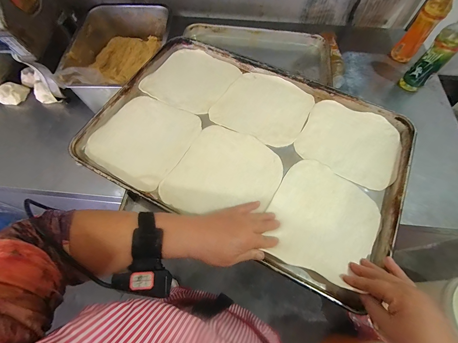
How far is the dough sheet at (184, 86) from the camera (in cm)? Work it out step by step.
Endpoints: (139, 88), (241, 73)
Physical span: about 25.1 cm
Span in the image = sqrt((241 - 139)^2 + (88 - 73)^2) = 103 px
Focal length: about 230 px
Depth = focal length * physical span / span in the image = 230 * 25.1 / 103 = 56.0 cm
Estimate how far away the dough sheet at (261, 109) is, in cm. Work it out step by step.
Endpoints: (224, 93), (303, 126)
Physical span: about 19.4 cm
Span in the image = sqrt((303 - 224)^2 + (126 - 93)^2) = 86 px
Depth = focal length * physical span / span in the image = 230 * 19.4 / 86 = 51.9 cm
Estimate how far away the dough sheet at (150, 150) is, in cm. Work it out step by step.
Endpoints: (167, 104), (115, 176)
Physical span: about 18.6 cm
Span in the image = sqrt((167 - 115)^2 + (176 - 104)^2) = 89 px
Depth = focal length * physical span / span in the image = 230 * 18.6 / 89 = 48.1 cm
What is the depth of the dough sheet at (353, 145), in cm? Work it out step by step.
Endpoints: (299, 133), (395, 179)
Physical span: about 22.0 cm
Span in the image = sqrt((395 - 299)^2 + (179 - 133)^2) = 106 px
Depth = focal length * physical span / span in the image = 230 * 22.0 / 106 = 47.7 cm
